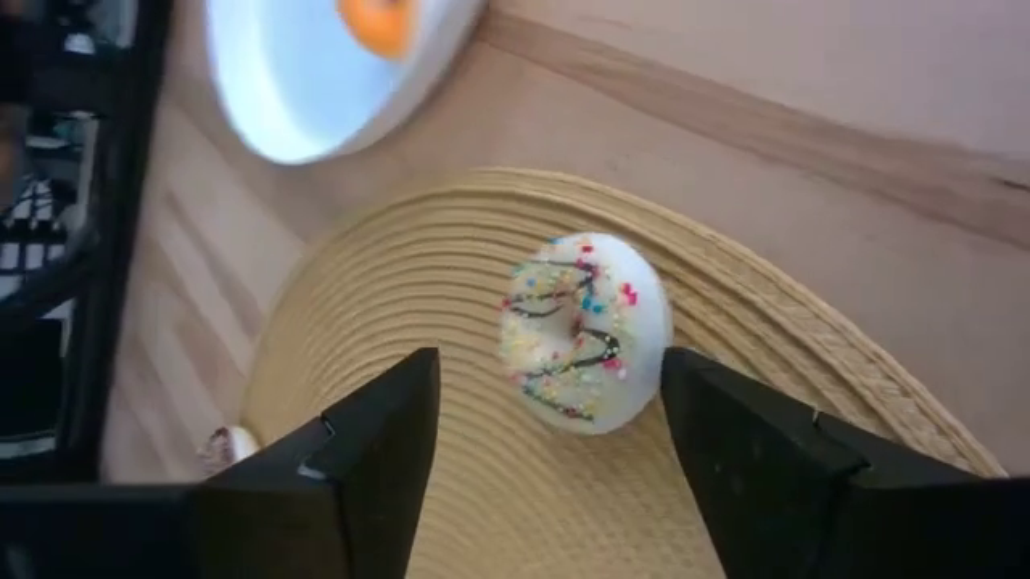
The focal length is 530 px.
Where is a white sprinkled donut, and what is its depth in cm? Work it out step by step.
Position in the image: (585, 316)
Edge pixels: (586, 234), (586, 433)
Size in the image = 433 − 234 = 199 px
Physical size ≈ 4.7 cm
Depth = focal length × physical size / size in the image = 530 × 4.7 / 199 = 12.5 cm
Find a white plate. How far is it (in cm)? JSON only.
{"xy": [316, 97], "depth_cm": 23.5}
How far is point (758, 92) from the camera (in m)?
0.118
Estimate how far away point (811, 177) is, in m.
0.111
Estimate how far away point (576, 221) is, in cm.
14.8
